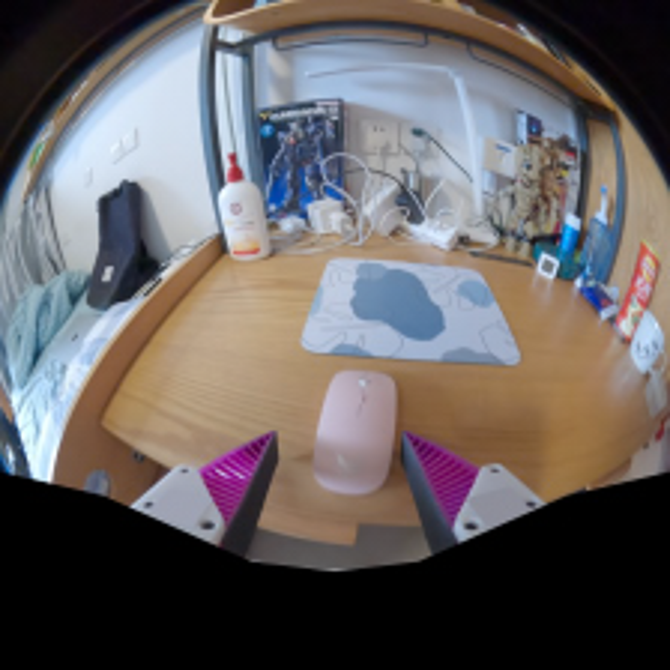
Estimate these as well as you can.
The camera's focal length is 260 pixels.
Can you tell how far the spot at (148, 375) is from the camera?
The z-distance from the camera to the spot at (148, 375) is 30.6 cm.

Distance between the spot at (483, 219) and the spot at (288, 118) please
A straight line from the spot at (483, 219) to the spot at (288, 118) would be 56.2 cm long.

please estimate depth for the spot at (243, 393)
Relative to the camera, the spot at (243, 393) sits at a depth of 28.6 cm.

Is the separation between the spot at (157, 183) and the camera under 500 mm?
no

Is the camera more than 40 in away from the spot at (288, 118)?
no

